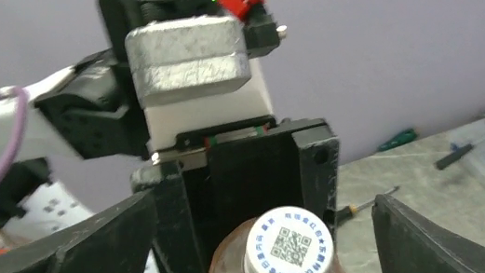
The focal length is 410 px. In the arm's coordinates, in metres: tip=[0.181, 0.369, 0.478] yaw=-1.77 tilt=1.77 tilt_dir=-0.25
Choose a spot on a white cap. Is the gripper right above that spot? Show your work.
White cap: at (289, 259)
Where the gripper would land: below the image
Offset right in the image ≈ 0.008 m
Offset up in the image ≈ -0.025 m (measured in the arm's xy plane; from this camera angle, the point appears above the landing spot)
Image right, in the arm's axes = (cos(yaw), sin(yaw)) = (cos(-1.77), sin(-1.77)) = (-0.198, -0.980)
Image up, in the arm's axes = (-sin(yaw), cos(yaw)) = (0.980, -0.198)
Move = offset right × image right + offset up × image up = 0.008 × (-0.198, -0.980) + (-0.025) × (0.980, -0.198) = (-0.026, -0.003) m
Goal = tip + move = (0.181, 0.369) + (-0.026, -0.003) = (0.155, 0.366) m
Distance to move = √((-0.026)² + (-0.003)²) = 0.026 m
Lined up (within 0.02 m)? 0.026 ≥ 0.02, so no
